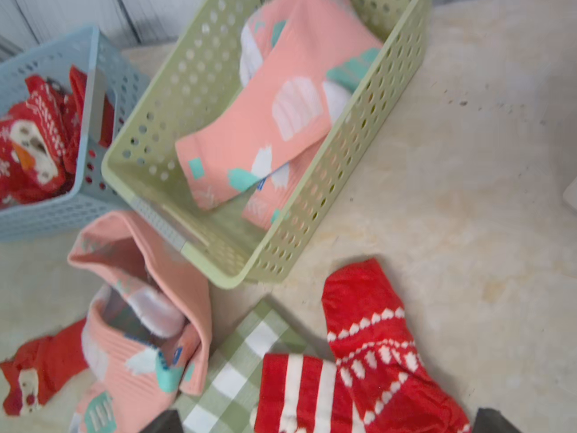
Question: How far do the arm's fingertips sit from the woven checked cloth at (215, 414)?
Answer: 9.3 inches

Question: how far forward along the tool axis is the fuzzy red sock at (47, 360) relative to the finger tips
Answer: 7.9 inches

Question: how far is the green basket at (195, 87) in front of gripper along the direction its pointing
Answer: 11.9 inches

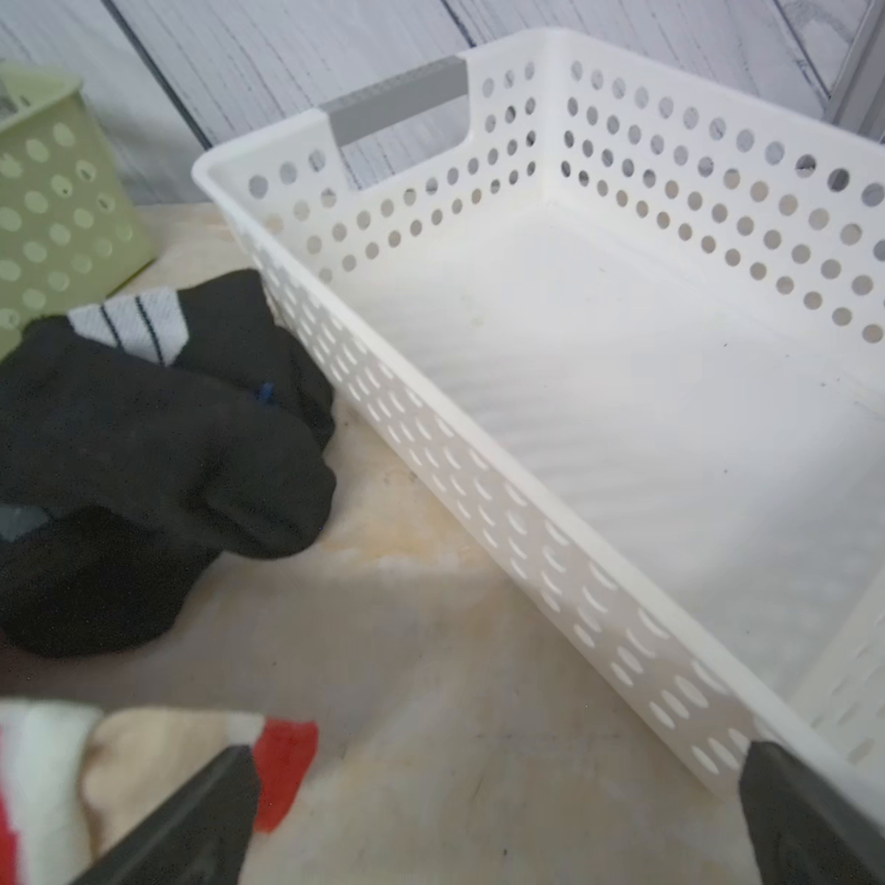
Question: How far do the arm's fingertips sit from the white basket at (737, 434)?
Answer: 6.8 inches

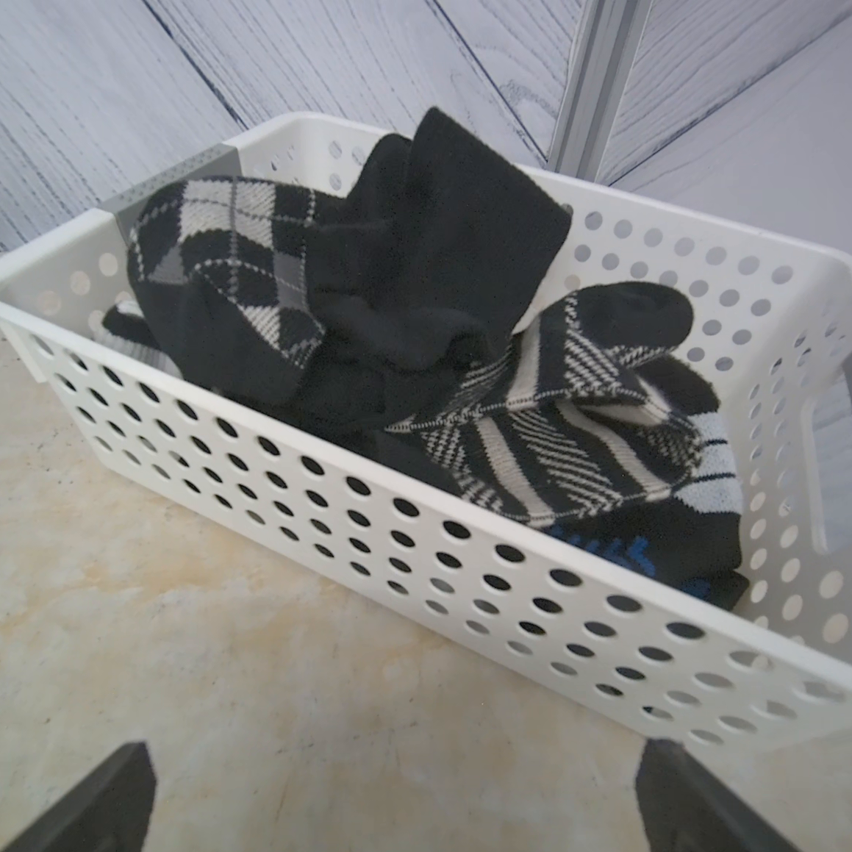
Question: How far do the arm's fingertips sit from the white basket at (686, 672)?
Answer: 2.9 inches

